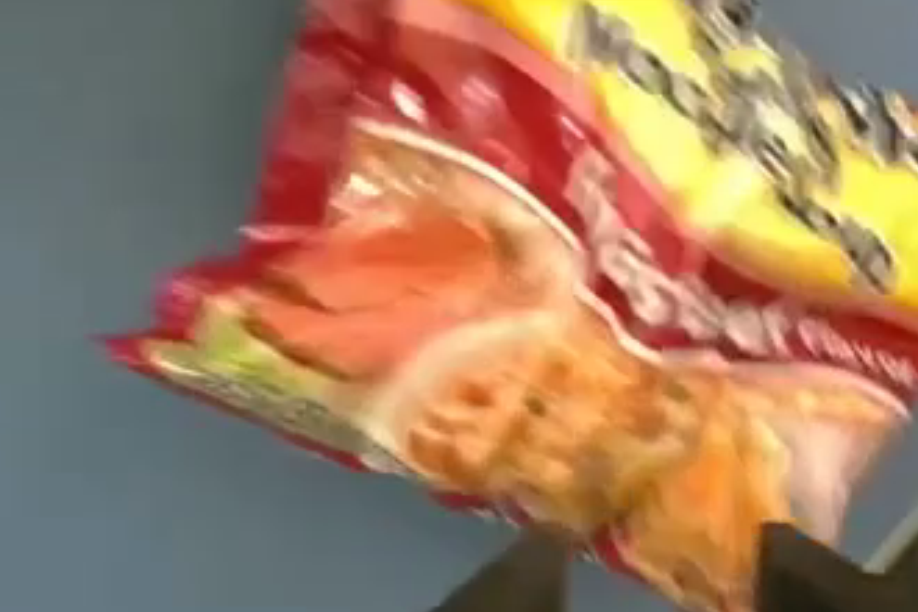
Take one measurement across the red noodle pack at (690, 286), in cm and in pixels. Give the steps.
Physical span ~ 10.5 cm
Edges: (286, 80), (913, 400)
Span in pixels = sqrt((913 - 286)**2 + (400 - 80)**2) = 704 px
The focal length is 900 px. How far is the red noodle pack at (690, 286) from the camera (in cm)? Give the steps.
Depth = focal length * physical span / span in pixels = 900 * 10.5 / 704 = 13.4 cm
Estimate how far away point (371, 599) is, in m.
0.182
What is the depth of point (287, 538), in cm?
17.3
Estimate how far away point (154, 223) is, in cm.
15.1
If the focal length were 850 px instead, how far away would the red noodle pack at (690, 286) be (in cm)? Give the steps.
Depth = focal length * physical span / span in pixels = 850 * 10.5 / 704 = 12.7 cm
